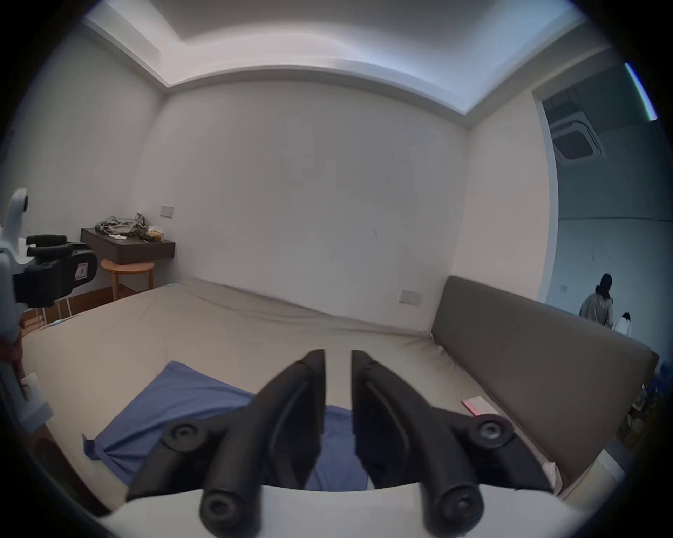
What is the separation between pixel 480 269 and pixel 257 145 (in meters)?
1.84

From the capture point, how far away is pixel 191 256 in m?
1.38

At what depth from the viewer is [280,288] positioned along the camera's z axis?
1422 mm

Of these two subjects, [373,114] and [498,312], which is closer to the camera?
[498,312]

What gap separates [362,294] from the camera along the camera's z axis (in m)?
1.44

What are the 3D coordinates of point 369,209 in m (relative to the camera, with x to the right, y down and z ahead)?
(0.240, -0.425, 1.362)

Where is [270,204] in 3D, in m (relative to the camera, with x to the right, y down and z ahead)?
(-0.472, -0.474, 1.347)

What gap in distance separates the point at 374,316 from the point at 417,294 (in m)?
0.37

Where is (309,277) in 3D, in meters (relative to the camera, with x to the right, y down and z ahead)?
(-0.188, 0.055, 1.415)

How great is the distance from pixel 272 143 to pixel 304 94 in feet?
1.77

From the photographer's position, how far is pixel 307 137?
1.28 metres

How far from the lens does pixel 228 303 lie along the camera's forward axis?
1127 mm

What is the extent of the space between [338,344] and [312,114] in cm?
164.9

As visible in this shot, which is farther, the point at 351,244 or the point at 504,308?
the point at 351,244

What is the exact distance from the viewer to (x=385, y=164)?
1321 millimetres

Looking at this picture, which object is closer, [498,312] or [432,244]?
[498,312]

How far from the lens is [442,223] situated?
137.9cm

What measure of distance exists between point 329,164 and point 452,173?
996 millimetres

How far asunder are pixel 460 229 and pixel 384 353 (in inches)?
44.81

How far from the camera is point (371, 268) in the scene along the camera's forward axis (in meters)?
1.41

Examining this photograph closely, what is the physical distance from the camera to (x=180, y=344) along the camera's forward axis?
607mm
